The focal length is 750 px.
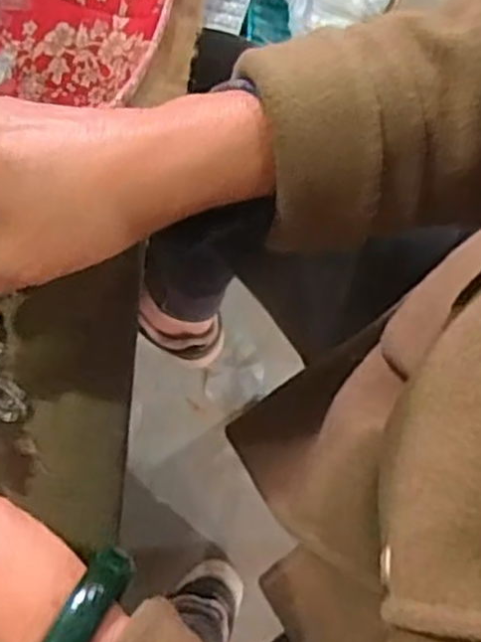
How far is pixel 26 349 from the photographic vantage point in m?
0.366

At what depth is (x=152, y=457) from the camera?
103.5 centimetres

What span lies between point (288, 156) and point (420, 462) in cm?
11.6

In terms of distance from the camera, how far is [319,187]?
11.19 inches

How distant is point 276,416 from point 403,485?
0.727 feet

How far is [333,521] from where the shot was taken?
40.5 cm

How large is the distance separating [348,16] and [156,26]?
54.2 cm

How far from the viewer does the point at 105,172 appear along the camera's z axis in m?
0.266

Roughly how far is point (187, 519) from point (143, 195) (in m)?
0.819

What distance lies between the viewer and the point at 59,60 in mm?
375

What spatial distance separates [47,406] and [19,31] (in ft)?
0.642

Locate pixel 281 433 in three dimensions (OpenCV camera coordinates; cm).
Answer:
(2.5, 6.8, 49.2)

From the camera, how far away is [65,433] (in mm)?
364

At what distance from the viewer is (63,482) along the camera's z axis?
36.0 cm

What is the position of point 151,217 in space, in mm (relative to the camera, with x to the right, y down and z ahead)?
(-33, -39, 276)

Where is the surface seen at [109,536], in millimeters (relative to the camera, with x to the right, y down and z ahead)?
(-61, 97, 360)

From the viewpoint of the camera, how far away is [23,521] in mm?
262
